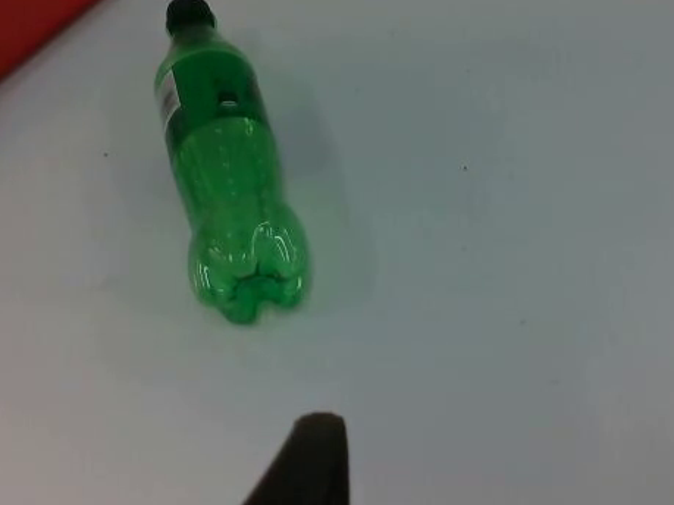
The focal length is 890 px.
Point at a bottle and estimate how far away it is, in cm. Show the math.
Pixel: (248, 256)
Edge pixels: (172, 167), (274, 148)
Size in pixels = √((274 − 172)² + (167 − 148)²) = 104 px
Actual size ≈ 5.5 cm
Depth = focal length × actual size / size in pixels = 890 × 5.5 / 104 = 47.1 cm
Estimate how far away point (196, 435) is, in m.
0.425
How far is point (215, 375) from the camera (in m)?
0.446
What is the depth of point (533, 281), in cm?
47.6
